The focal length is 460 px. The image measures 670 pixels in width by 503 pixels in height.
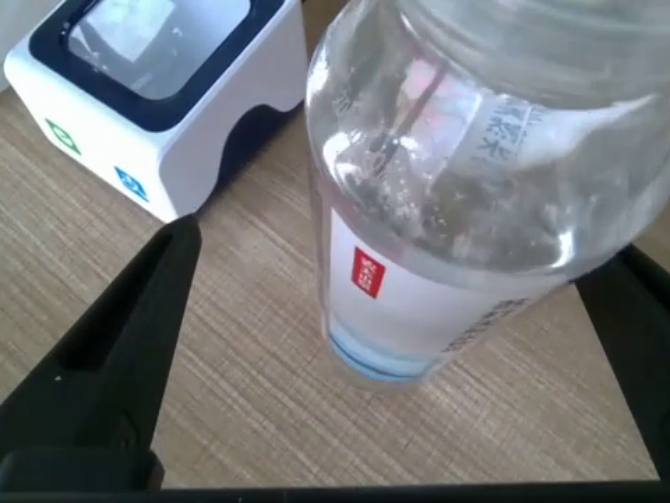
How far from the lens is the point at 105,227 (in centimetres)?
23.0

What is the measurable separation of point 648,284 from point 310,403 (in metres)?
0.15

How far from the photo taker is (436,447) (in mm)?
196

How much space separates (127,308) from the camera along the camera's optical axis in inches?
3.62

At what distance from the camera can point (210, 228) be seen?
0.762 ft

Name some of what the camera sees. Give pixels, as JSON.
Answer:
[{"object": "clear plastic water bottle", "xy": [482, 196]}]

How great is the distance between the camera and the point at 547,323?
218mm

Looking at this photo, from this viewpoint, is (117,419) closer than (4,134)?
Yes

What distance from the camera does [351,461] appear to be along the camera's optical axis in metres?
0.19

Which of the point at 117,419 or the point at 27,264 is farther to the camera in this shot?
the point at 27,264

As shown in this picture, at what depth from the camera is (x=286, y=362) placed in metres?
0.21

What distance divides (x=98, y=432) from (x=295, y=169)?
0.19m

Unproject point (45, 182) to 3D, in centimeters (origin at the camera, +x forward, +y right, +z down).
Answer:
(23.9, -15.2, -3.6)

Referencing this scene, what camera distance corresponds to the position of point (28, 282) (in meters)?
0.22

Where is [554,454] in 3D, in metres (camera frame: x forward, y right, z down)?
(0.196, 0.096, 0.088)

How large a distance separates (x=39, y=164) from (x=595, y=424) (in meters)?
0.30

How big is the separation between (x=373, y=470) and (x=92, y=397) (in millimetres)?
150
